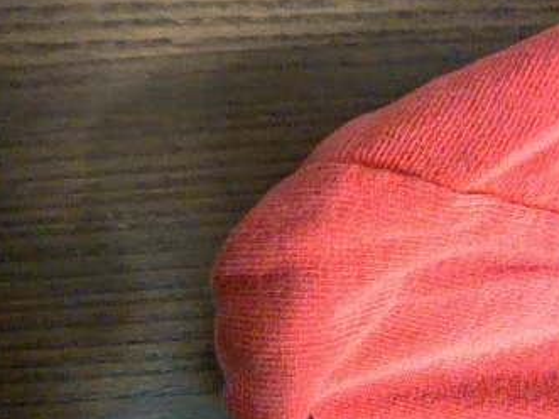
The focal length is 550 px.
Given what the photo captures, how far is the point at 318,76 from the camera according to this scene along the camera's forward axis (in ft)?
0.32

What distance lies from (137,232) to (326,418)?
0.05m

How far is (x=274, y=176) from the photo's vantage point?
0.10 metres

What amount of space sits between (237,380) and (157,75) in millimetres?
53

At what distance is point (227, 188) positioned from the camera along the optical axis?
9.8 cm

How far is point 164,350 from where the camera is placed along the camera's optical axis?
0.10 m

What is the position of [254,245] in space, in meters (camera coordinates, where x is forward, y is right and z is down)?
(0.085, -0.004, 0.006)

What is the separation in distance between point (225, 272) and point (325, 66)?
40 mm

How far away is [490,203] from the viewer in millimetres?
90

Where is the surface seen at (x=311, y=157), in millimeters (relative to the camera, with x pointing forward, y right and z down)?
(89, 5, -8)

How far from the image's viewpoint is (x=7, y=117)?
3.77 inches

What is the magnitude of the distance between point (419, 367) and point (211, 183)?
0.159ft

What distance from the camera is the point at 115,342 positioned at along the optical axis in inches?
3.88

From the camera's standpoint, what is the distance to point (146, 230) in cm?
9.8

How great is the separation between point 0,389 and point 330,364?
61 millimetres

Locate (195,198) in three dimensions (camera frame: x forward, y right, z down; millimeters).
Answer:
(98, -15, -2)

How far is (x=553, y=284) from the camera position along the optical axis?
0.09 meters
